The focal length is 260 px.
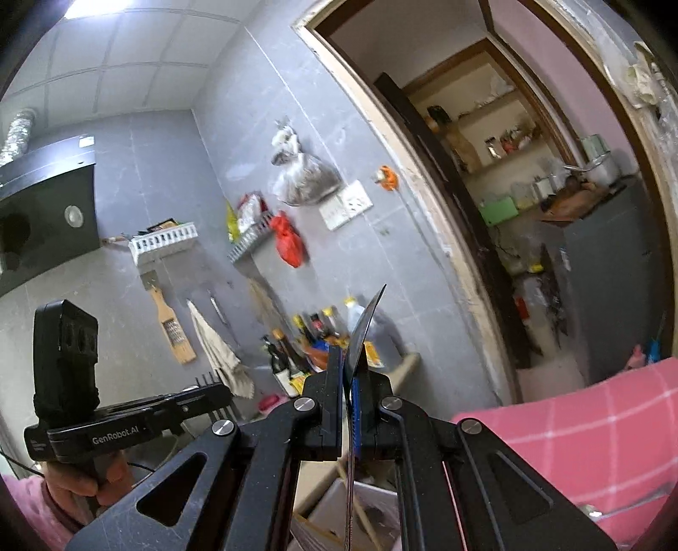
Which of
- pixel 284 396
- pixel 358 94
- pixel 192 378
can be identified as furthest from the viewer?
pixel 284 396

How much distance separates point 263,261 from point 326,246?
358 millimetres

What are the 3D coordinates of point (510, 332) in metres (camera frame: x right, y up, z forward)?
(0.964, -0.264, 1.236)

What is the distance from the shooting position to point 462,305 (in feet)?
2.14

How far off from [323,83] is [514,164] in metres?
1.52

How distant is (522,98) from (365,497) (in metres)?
2.15

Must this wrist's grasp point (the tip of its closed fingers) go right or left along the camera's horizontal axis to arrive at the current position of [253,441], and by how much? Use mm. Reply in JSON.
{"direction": "left", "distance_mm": 27}

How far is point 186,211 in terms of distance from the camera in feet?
3.03

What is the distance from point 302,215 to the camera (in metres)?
0.85

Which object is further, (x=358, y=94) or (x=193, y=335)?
(x=193, y=335)

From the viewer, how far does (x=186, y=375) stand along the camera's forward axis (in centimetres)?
74.3

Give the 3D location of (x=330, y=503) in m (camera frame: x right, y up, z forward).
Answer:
(-0.010, -0.210, 0.187)

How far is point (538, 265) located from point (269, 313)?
1.67m

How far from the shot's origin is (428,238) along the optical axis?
64.7 centimetres

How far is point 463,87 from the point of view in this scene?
4.459 feet

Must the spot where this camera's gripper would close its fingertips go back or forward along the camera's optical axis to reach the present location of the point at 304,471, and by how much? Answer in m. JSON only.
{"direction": "forward", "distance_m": 0.322}

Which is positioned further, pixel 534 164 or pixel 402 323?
pixel 534 164

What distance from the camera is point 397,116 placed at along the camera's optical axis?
2.217 feet

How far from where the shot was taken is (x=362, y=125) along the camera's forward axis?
2.055 feet

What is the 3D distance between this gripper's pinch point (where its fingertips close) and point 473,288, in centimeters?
60.9

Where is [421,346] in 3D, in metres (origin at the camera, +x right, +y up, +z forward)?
(0.249, -0.188, 0.764)

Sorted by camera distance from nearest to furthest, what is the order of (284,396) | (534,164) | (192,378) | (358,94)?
(358,94), (192,378), (284,396), (534,164)

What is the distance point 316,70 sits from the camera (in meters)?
0.62

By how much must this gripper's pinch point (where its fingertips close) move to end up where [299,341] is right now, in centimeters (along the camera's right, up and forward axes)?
(-14.6, -15.8, 76.4)

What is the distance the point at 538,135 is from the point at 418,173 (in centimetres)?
147.1

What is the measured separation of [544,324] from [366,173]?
54.13 inches

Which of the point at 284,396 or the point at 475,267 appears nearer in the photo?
the point at 475,267
